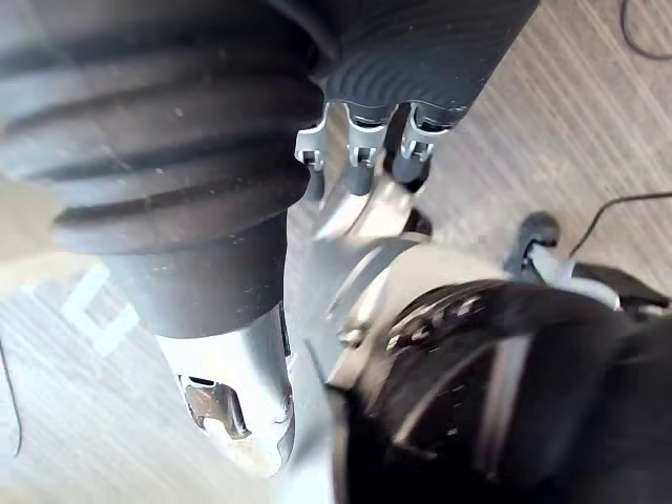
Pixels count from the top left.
Point (x=511, y=327) lies at roughly 10.3 cm from the camera.
Point (x=139, y=432) has a depth from the camera of 90.9 cm.
Along the camera's viewing axis, point (x=478, y=168) is 52.5 cm out.
From where the picture was taken, point (x=140, y=350) is about 80.5 cm away.
distance from point (x=139, y=432) to point (x=140, y=350) is roughly 29.2 cm
The z-distance from the camera to point (x=40, y=299) is 82.5 cm.
